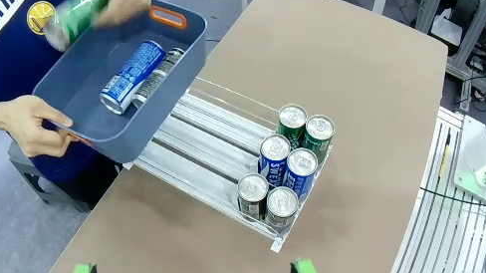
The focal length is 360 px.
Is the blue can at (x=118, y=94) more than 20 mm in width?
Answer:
Yes
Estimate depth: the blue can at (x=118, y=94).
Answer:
58.0 cm from the camera.
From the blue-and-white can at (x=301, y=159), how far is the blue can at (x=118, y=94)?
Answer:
Roughly 32.2 cm in a straight line.
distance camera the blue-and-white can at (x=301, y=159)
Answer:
Maybe 57.8 cm.
